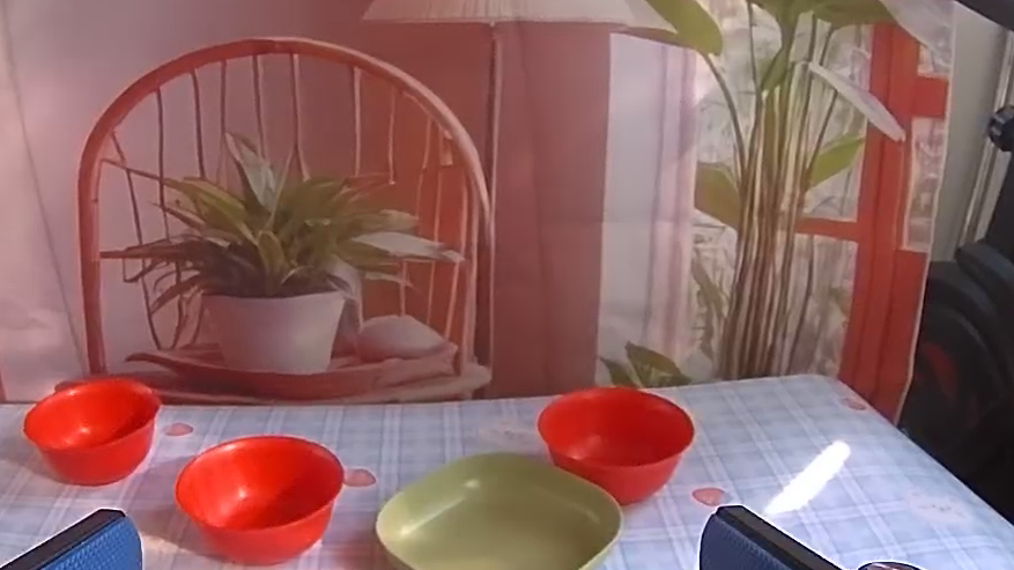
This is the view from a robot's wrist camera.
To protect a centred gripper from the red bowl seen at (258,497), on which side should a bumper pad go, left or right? left
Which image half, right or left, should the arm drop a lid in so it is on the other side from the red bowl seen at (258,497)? right
